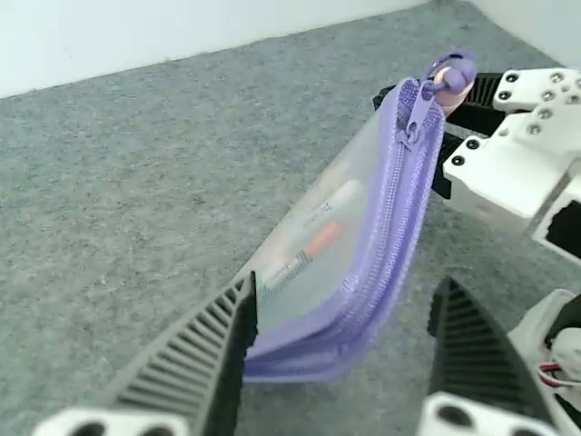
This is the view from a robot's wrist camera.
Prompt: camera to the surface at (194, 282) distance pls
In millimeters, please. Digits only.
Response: 342

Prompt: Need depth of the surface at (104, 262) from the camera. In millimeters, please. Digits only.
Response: 347

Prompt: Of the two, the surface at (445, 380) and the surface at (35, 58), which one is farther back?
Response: surface at (35, 58)

